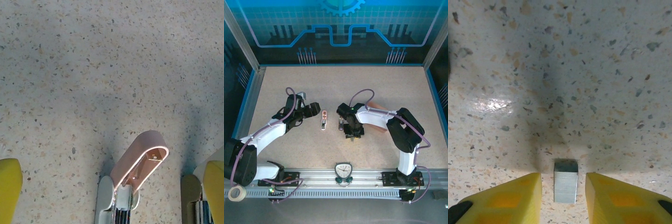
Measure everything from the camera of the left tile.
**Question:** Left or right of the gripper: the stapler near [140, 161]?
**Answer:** Right

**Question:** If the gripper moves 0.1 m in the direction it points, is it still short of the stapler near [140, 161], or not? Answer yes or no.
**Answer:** No

